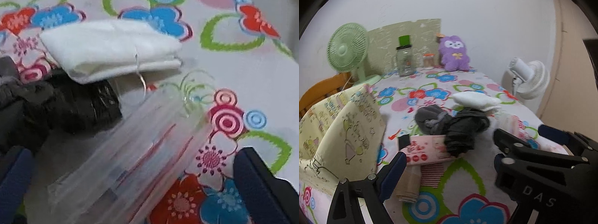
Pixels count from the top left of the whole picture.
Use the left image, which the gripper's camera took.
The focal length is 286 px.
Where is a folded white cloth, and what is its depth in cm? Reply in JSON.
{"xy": [112, 48], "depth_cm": 17.8}
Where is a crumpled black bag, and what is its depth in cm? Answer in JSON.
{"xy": [61, 111], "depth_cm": 15.9}
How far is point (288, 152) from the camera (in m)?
0.157
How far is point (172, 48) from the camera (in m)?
0.202
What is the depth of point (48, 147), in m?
0.182
